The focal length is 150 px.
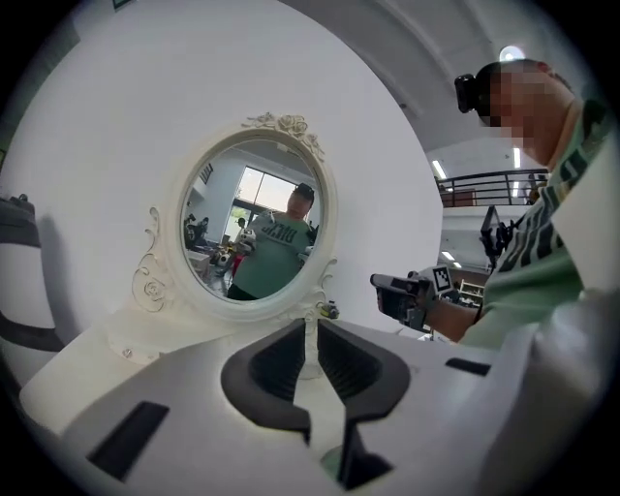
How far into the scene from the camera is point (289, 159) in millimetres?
471

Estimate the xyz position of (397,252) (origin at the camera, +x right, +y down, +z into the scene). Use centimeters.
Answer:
(50.5, 2.5, 76.5)

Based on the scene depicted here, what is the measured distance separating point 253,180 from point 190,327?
505 mm

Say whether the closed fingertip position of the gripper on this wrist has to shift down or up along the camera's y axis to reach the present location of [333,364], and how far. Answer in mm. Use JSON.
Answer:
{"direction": "down", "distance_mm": 26}

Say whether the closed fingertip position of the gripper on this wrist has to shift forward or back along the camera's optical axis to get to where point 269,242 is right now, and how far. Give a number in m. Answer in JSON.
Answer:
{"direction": "forward", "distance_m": 0.360}

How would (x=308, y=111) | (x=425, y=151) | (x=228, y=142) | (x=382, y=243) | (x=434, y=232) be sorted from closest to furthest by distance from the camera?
(x=228, y=142), (x=308, y=111), (x=382, y=243), (x=434, y=232), (x=425, y=151)

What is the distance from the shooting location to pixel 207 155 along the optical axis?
0.339m

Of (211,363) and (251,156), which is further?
(251,156)

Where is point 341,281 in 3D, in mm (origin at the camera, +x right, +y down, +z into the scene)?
(128, 134, 572)

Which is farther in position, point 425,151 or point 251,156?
point 425,151

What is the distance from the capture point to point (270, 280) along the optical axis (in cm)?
47.2

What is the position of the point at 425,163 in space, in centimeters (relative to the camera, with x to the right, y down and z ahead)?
(105.6, -77.5, 101.2)

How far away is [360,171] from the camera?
0.580 meters

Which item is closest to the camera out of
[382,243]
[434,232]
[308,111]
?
[308,111]

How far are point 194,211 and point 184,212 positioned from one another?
1.14 inches

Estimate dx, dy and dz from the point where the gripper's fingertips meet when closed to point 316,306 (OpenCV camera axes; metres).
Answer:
(0.015, 0.147, 0.368)

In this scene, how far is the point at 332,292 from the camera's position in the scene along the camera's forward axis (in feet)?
1.826

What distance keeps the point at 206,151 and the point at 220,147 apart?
0.156ft

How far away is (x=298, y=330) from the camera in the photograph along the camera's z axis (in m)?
0.091

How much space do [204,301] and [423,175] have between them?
5.245 feet

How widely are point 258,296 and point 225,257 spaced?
166 millimetres

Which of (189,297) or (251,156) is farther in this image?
(251,156)

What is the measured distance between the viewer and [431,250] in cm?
110.8

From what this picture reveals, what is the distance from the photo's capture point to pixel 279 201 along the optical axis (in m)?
0.477

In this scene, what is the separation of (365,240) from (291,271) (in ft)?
1.155

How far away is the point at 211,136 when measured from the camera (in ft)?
1.066

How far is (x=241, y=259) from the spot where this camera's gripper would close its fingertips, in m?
0.396
